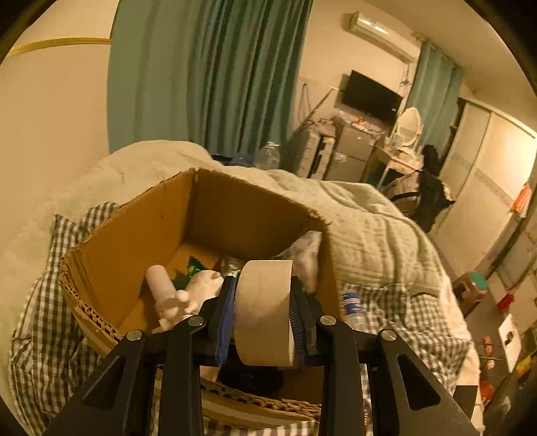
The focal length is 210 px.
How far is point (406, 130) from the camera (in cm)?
190.3
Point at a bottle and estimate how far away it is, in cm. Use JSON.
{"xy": [267, 156], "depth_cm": 182.6}
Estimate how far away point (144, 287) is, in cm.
26.5
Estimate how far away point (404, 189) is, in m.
1.557
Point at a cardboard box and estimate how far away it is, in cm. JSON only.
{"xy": [205, 215], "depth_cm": 36.0}
